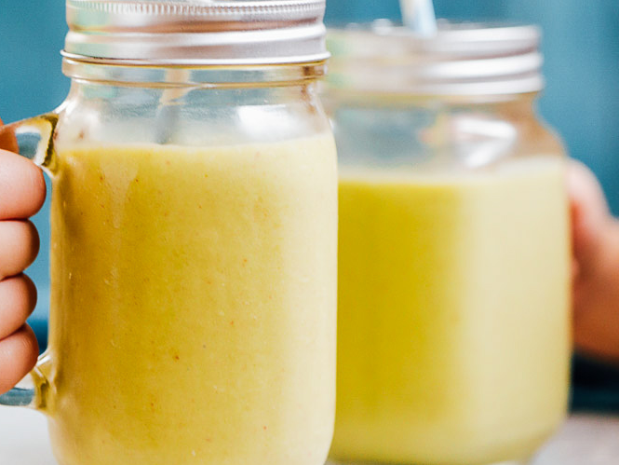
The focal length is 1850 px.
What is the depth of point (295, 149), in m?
0.488
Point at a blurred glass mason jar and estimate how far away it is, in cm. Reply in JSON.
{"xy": [446, 249], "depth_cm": 55.2}
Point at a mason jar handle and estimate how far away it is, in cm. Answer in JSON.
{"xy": [40, 155], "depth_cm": 50.9}
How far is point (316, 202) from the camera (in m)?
0.493
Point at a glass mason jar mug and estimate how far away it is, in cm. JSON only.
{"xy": [190, 241], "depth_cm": 47.7}
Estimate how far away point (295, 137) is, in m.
0.492
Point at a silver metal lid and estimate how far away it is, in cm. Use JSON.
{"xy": [194, 27], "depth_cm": 47.7}
